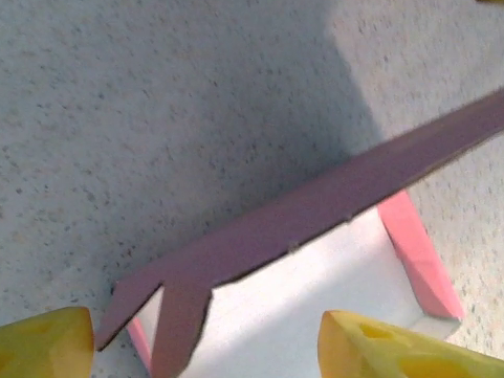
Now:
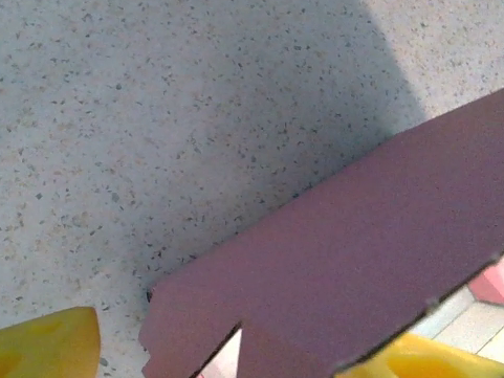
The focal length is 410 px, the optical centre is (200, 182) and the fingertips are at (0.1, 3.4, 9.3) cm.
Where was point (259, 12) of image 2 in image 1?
[236, 37]
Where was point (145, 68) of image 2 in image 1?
[126, 80]
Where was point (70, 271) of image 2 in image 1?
[43, 263]
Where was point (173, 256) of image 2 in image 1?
[142, 255]
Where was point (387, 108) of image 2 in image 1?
[350, 131]
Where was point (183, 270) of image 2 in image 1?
[147, 265]
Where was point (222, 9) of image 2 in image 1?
[202, 33]
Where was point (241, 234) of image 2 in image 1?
[204, 235]
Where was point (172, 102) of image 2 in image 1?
[150, 112]
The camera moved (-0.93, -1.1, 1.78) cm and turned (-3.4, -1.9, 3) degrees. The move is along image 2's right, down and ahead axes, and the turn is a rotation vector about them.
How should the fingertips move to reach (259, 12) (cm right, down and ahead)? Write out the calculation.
In image 1: (236, 37)
Lens distortion: small
Corrected for the turn = (236, 37) rotated by (3.4, 1.9, -3) degrees = (242, 6)
Shift in x = 242 - 259 = -17 px
Pixels from centre = 242 - 200 = 42 px
Depth = (focal length * move right - pixels from centre * move ahead) / shift = (410 * (-0.93) - 42 * 1.78) / (-17) = (-381.3 - 74.76) / (-17) = -456.06 / (-17) = 26.8 cm
Right of the camera ~ 3.9 cm
Down from the camera ~ -11.3 cm
Offset = (right, down, depth) - fingertips = (3.9, -11.3, 26.8) - (0.1, 3.4, 9.3) = (3.8, -14.7, 17.5) cm
Between the fingers? no
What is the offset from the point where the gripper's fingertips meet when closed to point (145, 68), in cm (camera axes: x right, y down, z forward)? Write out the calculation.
In image 1: (126, 80)
Lens distortion: small, but there's too little parallax to triangulate reliably
Depth by eye ~ 23.7 cm
Right of the camera = (x - centre x) * depth / focal length = (145 - 200) * 23.7 / 410 = -3.2 cm
Down from the camera = (y - centre y) * depth / focal length = (68 - 182) * 23.7 / 410 = -6.6 cm
Offset = (right, down, depth) - fingertips = (-3.2, -6.6, 23.7) - (0.1, 3.4, 9.3) = (-3.3, -10.0, 14.4) cm
Between the fingers? no
